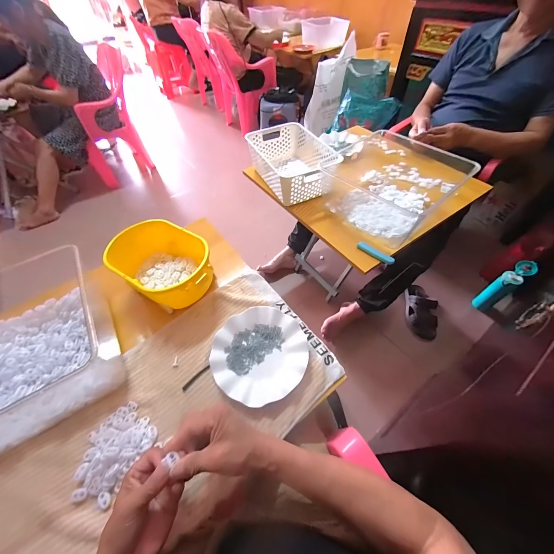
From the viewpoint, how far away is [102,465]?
0.383 m

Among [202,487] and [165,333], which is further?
[165,333]

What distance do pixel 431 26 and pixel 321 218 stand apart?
121.0 centimetres

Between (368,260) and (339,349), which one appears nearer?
(368,260)

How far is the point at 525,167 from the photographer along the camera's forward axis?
128.6 cm

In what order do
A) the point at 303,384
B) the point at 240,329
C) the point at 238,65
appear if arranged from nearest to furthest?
the point at 303,384 < the point at 240,329 < the point at 238,65

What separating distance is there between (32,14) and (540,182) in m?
2.890

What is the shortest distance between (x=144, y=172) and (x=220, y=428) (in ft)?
7.350

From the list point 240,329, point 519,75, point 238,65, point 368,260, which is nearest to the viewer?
point 240,329

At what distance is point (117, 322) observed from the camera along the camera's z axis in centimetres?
56.1

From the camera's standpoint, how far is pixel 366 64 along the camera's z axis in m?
1.440

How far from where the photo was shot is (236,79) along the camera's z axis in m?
1.979

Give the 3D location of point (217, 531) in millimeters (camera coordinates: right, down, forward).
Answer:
(-95, 405, 394)

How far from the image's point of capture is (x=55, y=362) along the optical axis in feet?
1.577

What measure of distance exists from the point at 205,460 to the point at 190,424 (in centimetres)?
4.6

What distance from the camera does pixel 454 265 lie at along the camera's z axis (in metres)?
1.345

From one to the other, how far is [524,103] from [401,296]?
80.6 centimetres

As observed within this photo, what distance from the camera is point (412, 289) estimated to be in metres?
1.158

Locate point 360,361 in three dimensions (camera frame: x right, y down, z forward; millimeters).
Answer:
(327, 329, 969)

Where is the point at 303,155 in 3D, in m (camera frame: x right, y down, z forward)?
(0.100, -0.457, 0.933)

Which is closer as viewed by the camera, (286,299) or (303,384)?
(303,384)

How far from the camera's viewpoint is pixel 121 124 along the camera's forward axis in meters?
1.791

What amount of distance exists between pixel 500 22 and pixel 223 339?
54.21 inches
